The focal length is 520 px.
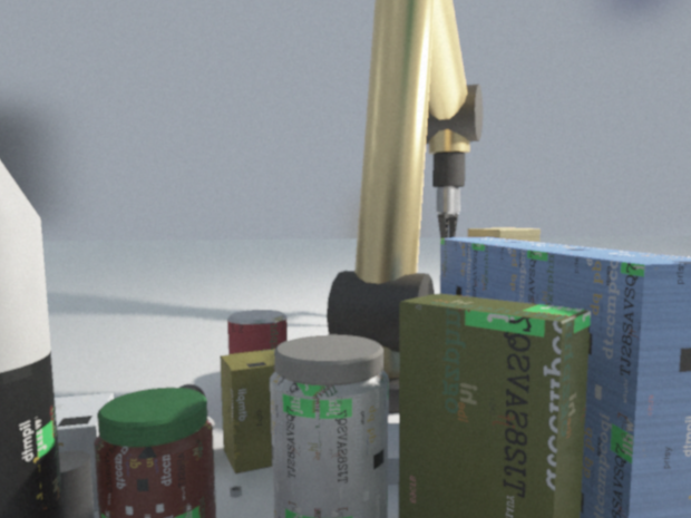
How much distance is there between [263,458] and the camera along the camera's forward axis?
476 mm

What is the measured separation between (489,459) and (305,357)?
117 millimetres

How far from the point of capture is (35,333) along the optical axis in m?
0.284

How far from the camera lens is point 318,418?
301mm

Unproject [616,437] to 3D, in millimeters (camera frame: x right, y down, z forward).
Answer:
(151, 99, 289)

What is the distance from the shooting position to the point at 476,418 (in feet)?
0.911

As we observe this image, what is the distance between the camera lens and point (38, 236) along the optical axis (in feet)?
0.959

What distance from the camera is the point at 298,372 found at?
0.306 meters

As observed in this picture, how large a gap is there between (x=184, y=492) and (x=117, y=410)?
64mm

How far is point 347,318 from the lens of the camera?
0.627 m

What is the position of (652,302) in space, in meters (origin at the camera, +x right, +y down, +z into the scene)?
(0.158, 0.023, 0.270)

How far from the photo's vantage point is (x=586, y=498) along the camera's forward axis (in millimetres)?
316

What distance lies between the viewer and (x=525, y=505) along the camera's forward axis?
0.262 m

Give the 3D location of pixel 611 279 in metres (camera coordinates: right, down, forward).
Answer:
(0.148, 0.012, 0.293)
